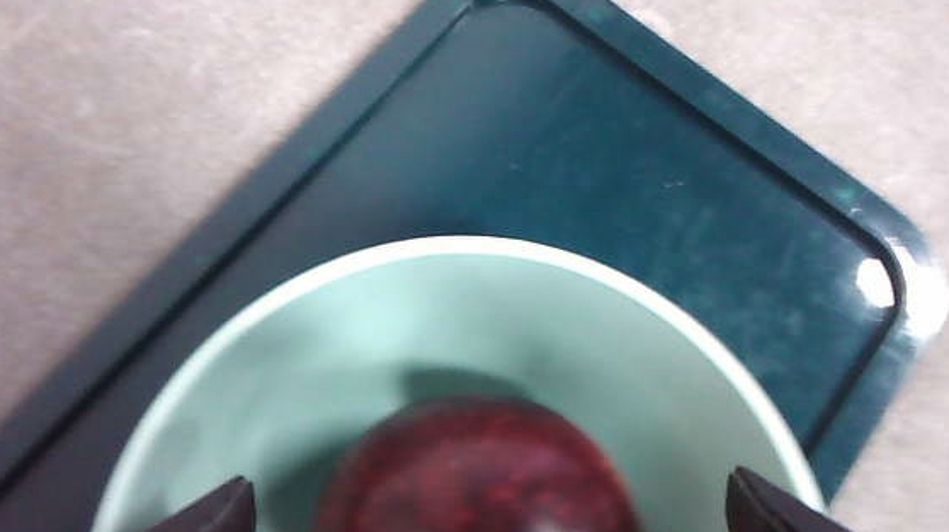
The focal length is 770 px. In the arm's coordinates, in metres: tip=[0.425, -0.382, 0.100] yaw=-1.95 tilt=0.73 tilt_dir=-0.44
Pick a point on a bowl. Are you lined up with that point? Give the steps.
Bowl: pixel (392, 325)
Spot straight below the gripper: (496, 504)
Gap right in the image ≈ -0.020 m
Gap up in the image ≈ 0.037 m
Image right, in the arm's axes = (cos(yaw), sin(yaw)) = (cos(-1.95), sin(-1.95)) = (-0.370, -0.929)
Image up, in the arm's axes = (-sin(yaw), cos(yaw)) = (0.929, -0.370)
Move = gap right * image right + gap up * image up = -0.020 * (-0.370, -0.929) + 0.037 * (0.929, -0.370) = (0.042, 0.005) m
Target = tip + move = (0.425, -0.382) + (0.042, 0.005) = (0.467, -0.377) m
Distance to move = sqrt(0.042^2 + 0.005^2) = 0.042 m
Lined up (within 0.02 m)? 0.042 >= 0.02, so no
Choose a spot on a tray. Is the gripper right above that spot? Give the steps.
Tray: pixel (521, 111)
Spot straight below the gripper: (496, 504)
Gap right in the image ≈ 0.010 m
Gap up in the image ≈ 0.110 m
Image right, in the arm's axes = (cos(yaw), sin(yaw)) = (cos(-1.95), sin(-1.95)) = (-0.370, -0.929)
Image up, in the arm's axes = (-sin(yaw), cos(yaw)) = (0.929, -0.370)
Move = gap right * image right + gap up * image up = 0.010 * (-0.370, -0.929) + 0.110 * (0.929, -0.370) = (0.098, -0.050) m
Target = tip + move = (0.425, -0.382) + (0.098, -0.050) = (0.523, -0.432) m
Distance to move = sqrt(0.098^2 + (-0.050)^2) = 0.110 m
Lined up (within 0.02 m)? 0.110 >= 0.02, so no
